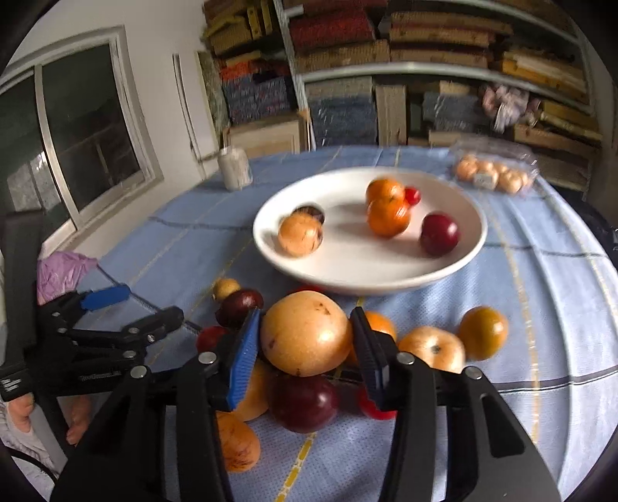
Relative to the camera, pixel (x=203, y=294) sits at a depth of 9.3 inches.
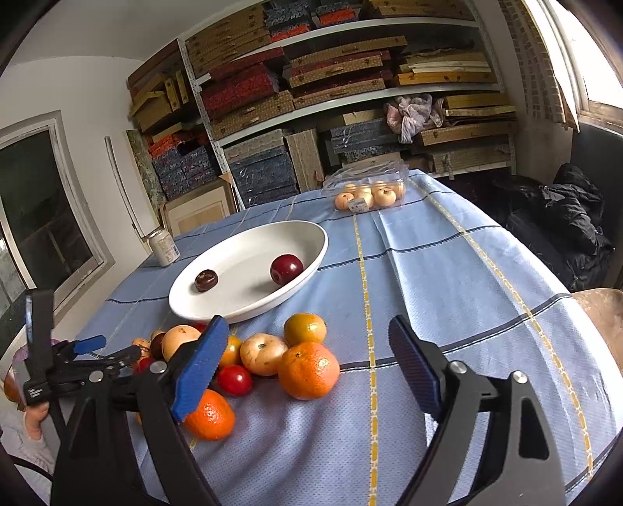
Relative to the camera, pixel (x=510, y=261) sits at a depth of 8.2 inches.
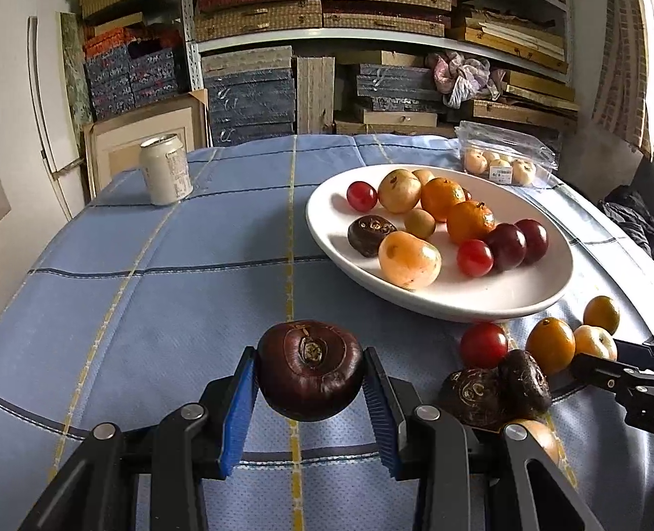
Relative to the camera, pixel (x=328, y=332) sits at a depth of 4.6 inches.
